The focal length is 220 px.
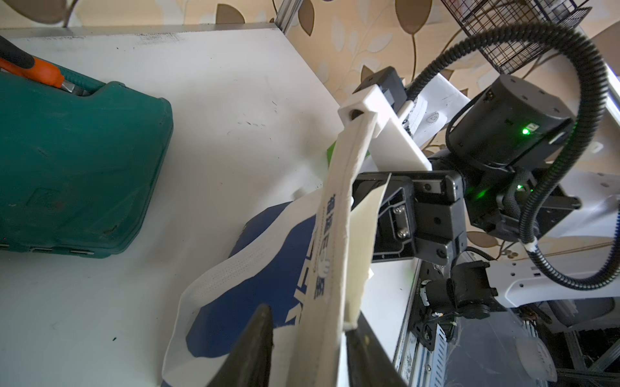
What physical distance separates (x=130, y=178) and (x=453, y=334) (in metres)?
0.673

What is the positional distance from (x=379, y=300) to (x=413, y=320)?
0.089 meters

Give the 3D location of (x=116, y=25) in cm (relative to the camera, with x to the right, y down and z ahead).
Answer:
(-32.6, -26.6, 36.5)

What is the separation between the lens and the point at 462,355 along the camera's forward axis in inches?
19.20

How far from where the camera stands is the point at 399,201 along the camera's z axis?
0.589ft

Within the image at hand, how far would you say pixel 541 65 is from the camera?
1.496 ft

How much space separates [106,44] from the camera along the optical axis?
331 millimetres

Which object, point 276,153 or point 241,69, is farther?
point 241,69

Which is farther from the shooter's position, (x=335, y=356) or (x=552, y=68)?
(x=552, y=68)

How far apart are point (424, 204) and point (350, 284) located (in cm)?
13.1

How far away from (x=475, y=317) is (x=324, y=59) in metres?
0.725

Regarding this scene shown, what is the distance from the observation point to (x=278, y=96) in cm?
50.6

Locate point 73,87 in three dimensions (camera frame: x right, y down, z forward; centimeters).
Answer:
(-26.7, -11.2, 24.3)

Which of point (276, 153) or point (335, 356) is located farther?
point (276, 153)

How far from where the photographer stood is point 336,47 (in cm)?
64.7

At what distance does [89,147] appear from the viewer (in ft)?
0.720

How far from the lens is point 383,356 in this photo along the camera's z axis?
6.7cm
